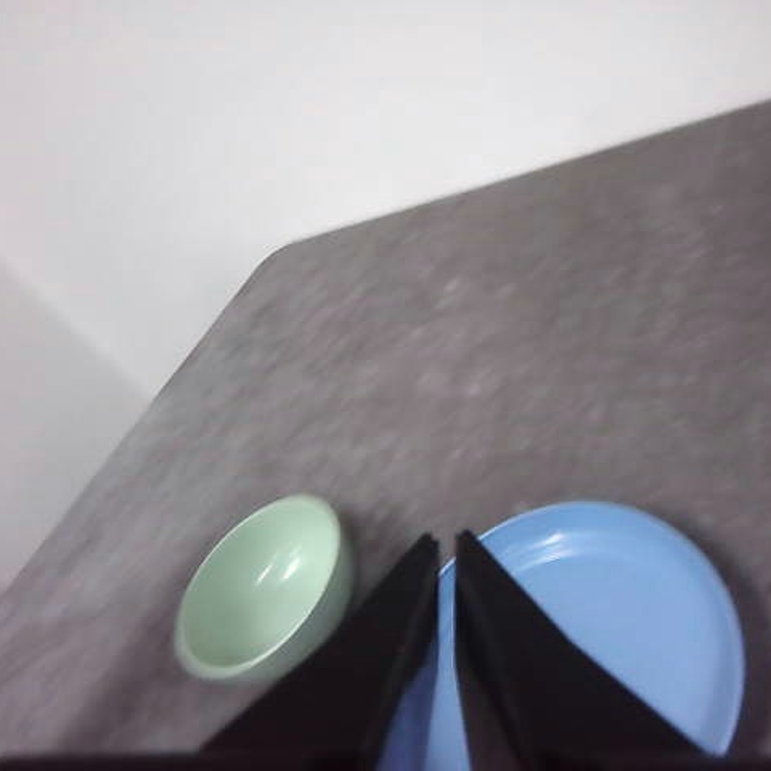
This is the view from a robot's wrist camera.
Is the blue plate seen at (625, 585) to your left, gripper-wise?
no
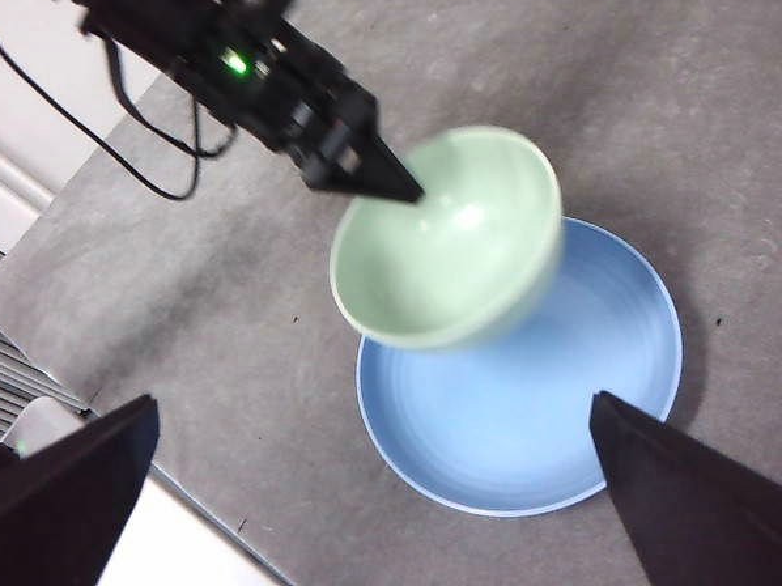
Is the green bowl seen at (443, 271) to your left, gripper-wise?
no
